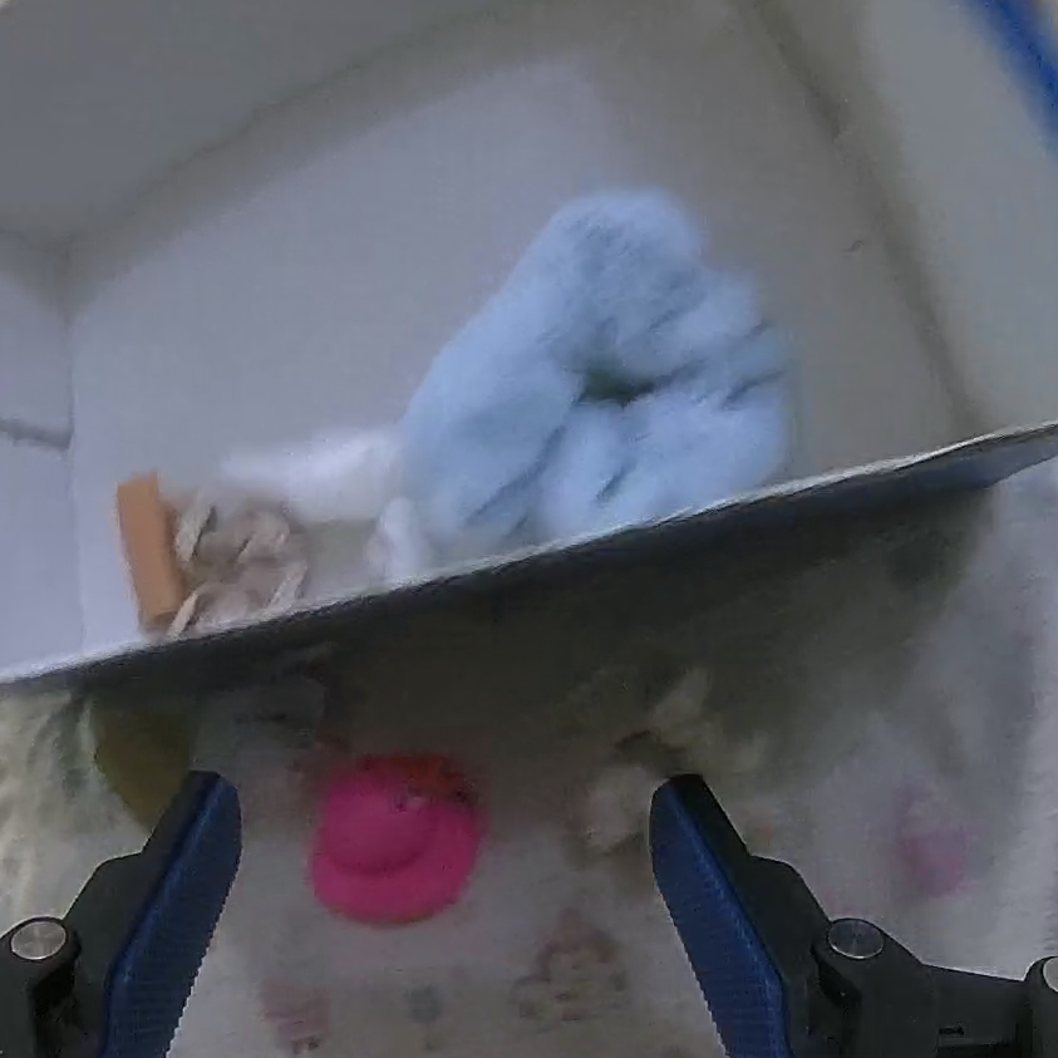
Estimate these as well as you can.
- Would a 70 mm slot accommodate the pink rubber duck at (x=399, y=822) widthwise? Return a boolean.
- True
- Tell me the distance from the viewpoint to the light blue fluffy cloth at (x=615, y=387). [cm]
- ~17.6 cm.
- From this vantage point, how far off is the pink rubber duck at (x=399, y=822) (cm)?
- ~17.8 cm.
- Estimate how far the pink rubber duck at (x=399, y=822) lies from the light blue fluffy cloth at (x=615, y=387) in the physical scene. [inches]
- ~4.5 in.
